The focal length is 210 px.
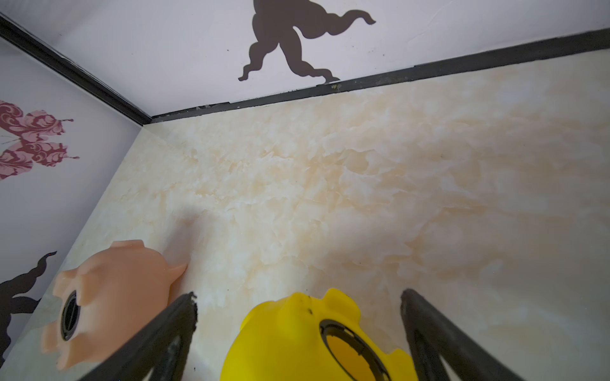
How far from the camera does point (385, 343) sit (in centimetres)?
16.5

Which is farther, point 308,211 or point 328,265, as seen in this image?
point 308,211

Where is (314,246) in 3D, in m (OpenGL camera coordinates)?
(0.018, -0.062, -0.226)

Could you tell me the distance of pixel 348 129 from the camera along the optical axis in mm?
268

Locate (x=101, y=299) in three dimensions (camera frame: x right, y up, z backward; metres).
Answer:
(-0.198, -0.111, -0.217)

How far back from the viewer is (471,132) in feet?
0.643

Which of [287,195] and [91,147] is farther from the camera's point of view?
[91,147]

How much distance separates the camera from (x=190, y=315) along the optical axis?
92 millimetres

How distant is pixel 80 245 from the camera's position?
20.24 inches

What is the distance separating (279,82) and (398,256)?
0.324m

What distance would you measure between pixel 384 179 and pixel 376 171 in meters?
0.012

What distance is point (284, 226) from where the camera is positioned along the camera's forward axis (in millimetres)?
255

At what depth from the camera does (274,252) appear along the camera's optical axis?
0.247 metres

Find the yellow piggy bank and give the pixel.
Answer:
(290, 337)

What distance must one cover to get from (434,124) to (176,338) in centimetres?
25.5

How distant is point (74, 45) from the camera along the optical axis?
48.5cm

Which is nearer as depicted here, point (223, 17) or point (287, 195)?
point (287, 195)

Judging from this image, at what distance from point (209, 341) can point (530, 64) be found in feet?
1.357
